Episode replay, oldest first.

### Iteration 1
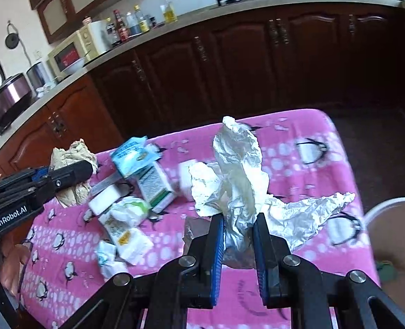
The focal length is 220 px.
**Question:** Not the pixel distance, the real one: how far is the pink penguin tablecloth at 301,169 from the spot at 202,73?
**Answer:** 1.00 metres

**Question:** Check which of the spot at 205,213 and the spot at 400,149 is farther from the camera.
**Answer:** The spot at 400,149

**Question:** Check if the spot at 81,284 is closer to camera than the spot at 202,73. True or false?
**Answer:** True

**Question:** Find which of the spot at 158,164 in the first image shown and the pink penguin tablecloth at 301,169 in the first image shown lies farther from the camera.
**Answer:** The spot at 158,164 in the first image shown


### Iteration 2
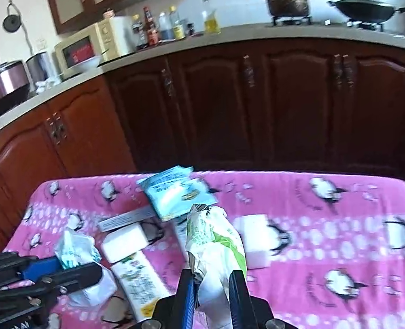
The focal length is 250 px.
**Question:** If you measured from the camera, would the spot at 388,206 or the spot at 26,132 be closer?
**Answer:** The spot at 388,206

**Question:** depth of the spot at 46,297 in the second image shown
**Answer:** 0.11 metres

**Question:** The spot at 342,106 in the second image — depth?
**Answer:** 1.00 metres

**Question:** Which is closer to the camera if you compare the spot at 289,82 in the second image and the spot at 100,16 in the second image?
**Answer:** The spot at 289,82 in the second image

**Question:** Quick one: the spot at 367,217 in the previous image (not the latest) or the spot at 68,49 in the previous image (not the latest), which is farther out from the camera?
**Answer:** The spot at 68,49 in the previous image (not the latest)

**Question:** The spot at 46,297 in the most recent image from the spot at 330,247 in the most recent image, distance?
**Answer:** 0.31 metres

